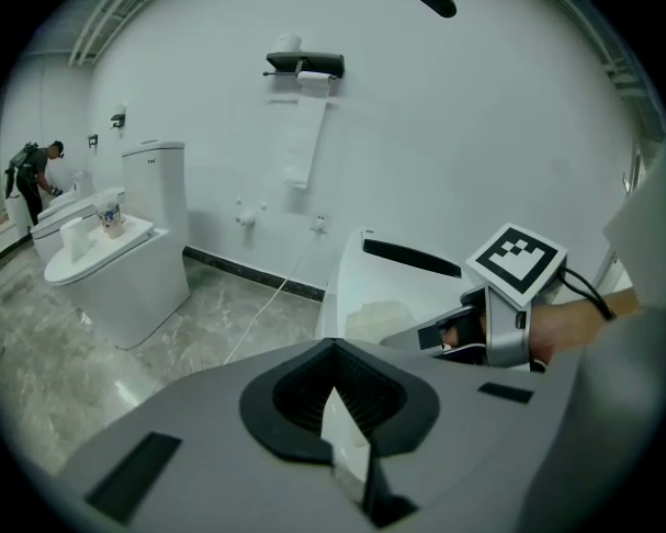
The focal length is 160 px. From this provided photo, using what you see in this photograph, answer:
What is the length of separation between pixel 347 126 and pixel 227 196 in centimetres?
64.3

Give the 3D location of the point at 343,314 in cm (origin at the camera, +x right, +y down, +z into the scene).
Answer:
(1.7, 7.4, 25.0)

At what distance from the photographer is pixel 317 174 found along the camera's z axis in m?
0.607

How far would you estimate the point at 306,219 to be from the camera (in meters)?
0.707

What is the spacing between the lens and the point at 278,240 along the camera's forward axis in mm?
781

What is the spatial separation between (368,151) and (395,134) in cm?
12.3

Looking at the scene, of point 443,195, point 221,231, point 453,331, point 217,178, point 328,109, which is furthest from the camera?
point 221,231

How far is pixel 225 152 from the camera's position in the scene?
0.602m

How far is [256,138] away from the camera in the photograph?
560 mm

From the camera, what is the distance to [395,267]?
36.8cm

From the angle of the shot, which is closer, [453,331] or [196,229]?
[453,331]

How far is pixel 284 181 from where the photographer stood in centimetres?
57.2

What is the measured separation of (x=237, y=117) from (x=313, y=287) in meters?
0.912

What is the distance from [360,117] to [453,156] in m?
0.382

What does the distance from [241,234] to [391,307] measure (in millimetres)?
843

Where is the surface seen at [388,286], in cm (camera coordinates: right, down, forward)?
(11.0, 4.0, 31.5)

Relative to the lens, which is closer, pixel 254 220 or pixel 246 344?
pixel 246 344

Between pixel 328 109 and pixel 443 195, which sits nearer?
pixel 328 109

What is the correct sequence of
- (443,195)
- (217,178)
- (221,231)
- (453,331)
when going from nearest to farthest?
(453,331) → (443,195) → (217,178) → (221,231)

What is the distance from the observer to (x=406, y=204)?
1.984 ft

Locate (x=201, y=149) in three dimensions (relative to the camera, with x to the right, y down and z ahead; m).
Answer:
(-0.675, -0.595, 0.600)

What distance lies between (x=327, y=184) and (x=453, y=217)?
54.2 centimetres

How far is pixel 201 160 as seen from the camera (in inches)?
24.73
